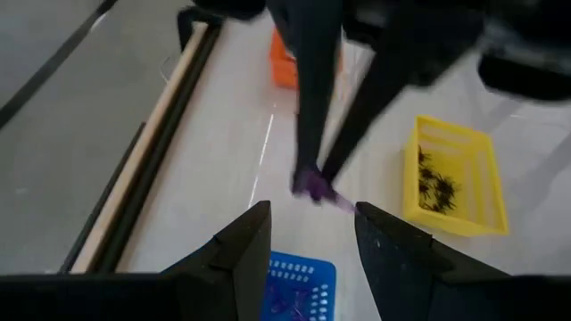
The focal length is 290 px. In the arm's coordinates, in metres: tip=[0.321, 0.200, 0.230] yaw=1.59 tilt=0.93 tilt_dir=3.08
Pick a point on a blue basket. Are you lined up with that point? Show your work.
Blue basket: pixel (300, 281)
Spot straight below the gripper: (276, 302)
Error right in the image ≈ 0.024 m
Error up in the image ≈ 0.021 m
Image right, in the arm's axes = (cos(yaw), sin(yaw)) = (cos(1.59), sin(1.59)) = (-0.019, 1.000)
Image up, in the arm's axes = (-sin(yaw), cos(yaw)) = (-1.000, -0.019)
Move = error right × image right + error up × image up = 0.024 × (-0.019, 1.000) + 0.021 × (-1.000, -0.019) = (-0.021, 0.024) m
Target = tip + move = (0.321, 0.200) + (-0.021, 0.024) = (0.300, 0.224) m
Distance to move = √((-0.021)² + 0.024²) = 0.032 m
Lined up (within 0.02 m)? 0.032 ≥ 0.02, so no
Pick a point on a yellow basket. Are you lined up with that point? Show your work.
Yellow basket: pixel (459, 147)
Spot straight below the gripper: (276, 302)
Error right in the image ≈ 0.265 m
Error up in the image ≈ 0.209 m
Image right, in the arm's axes = (cos(yaw), sin(yaw)) = (cos(1.59), sin(1.59)) = (-0.019, 1.000)
Image up, in the arm's axes = (-sin(yaw), cos(yaw)) = (-1.000, -0.019)
Move = error right × image right + error up × image up = 0.265 × (-0.019, 1.000) + 0.209 × (-1.000, -0.019) = (-0.214, 0.261) m
Target = tip + move = (0.321, 0.200) + (-0.214, 0.261) = (0.107, 0.461) m
Distance to move = √((-0.214)² + 0.261²) = 0.338 m
Lined up (within 0.02 m)? 0.338 ≥ 0.02, so no
